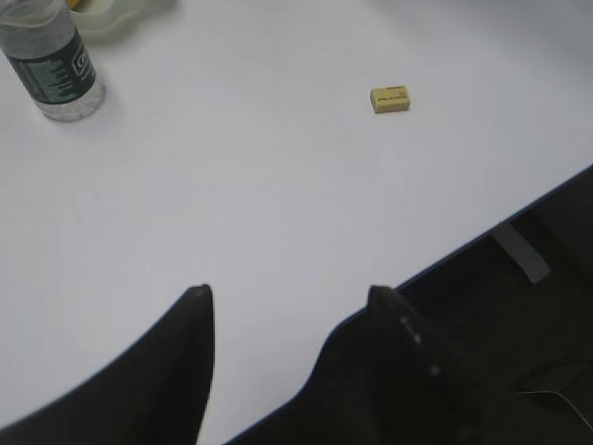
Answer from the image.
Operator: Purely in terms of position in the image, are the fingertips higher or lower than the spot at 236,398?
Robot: higher
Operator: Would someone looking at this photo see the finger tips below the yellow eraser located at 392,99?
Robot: yes
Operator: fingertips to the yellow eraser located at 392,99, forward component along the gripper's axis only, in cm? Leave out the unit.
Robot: 34.2
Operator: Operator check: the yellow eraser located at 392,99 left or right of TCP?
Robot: right
